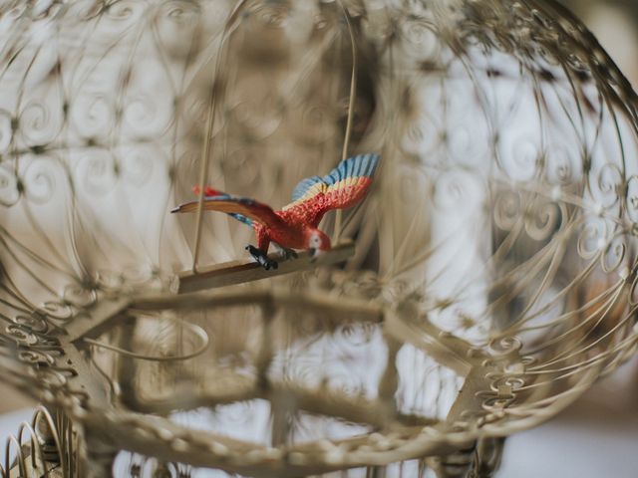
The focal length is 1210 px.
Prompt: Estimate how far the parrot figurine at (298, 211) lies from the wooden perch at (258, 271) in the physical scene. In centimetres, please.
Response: ~3.5 cm

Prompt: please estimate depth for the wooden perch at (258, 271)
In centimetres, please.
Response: ~58.6 cm

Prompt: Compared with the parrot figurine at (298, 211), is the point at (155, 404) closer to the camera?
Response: No

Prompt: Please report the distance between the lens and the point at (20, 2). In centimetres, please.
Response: ~66.4 cm

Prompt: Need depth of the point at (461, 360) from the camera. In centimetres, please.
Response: ~73.4 cm

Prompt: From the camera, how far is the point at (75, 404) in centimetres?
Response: ~56.0 cm

